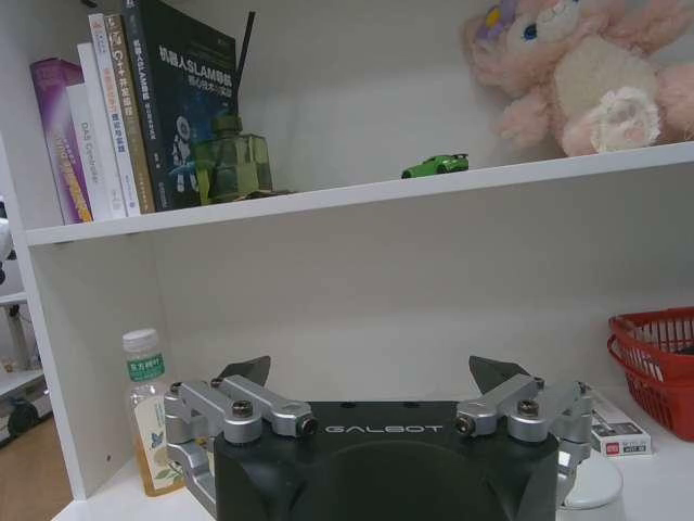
The tiny green toy car located at (436, 165) sits 0.476 m from the camera.
Measured from the camera, the spot at (620, 348) is 0.585 m away.
As the crow flies, the tiny green toy car located at (436, 165) to the spot at (426, 312) is 0.279 m.
The picture puts the spot at (426, 312) at a depth of 0.683 m.
The distance from the spot at (563, 54) to the spot at (82, 353) is 0.717 m.
